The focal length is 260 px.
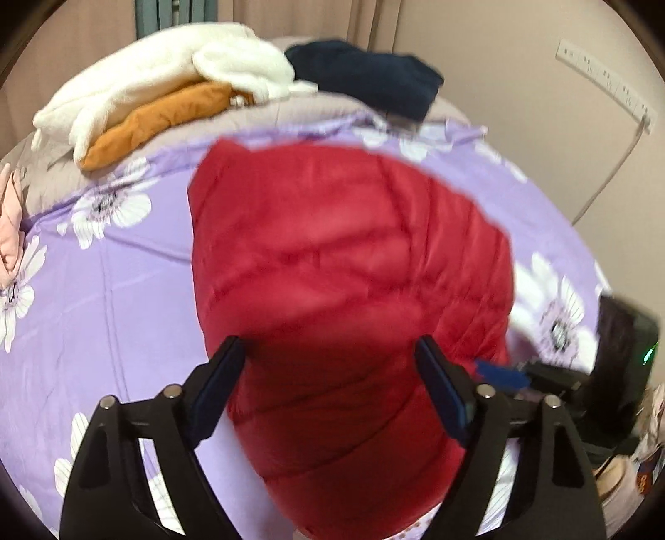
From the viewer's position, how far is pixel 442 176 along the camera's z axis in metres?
0.384

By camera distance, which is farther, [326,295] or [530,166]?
[530,166]

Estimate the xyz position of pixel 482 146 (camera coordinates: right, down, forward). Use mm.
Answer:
(365, -308, 494)

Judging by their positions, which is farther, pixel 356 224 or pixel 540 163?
pixel 540 163

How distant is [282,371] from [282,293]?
37mm

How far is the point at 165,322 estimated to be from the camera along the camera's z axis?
216 millimetres

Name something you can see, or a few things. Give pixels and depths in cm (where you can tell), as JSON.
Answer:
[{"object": "dark navy garment", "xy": [366, 75], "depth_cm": 39.9}, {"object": "power strip", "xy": [603, 79]}, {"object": "orange garment", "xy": [158, 121], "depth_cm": 29.7}]

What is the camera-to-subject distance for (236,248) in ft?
0.444

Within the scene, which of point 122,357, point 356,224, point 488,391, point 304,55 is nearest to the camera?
point 488,391

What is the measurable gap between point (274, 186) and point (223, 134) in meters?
0.320

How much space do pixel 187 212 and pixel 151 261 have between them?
86 millimetres

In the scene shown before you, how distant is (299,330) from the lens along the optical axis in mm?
113

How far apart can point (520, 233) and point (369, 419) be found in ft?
1.295

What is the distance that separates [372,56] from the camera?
1.312 ft

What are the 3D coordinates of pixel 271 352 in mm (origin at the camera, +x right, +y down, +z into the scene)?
(-29, 38, 115)

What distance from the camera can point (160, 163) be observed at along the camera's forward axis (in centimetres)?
32.6

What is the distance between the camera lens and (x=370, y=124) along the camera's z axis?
459mm

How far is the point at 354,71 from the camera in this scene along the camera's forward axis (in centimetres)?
39.9
